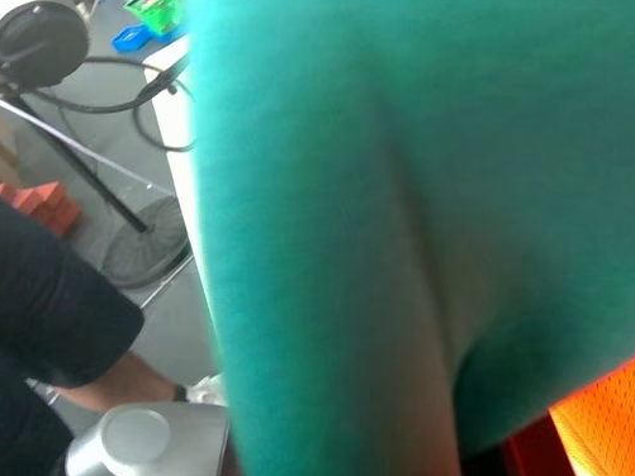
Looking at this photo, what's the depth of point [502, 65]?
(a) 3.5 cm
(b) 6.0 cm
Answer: b
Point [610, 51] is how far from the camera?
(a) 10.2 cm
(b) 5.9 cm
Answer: b
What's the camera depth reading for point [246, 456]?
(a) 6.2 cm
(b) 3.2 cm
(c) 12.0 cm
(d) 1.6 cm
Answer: a
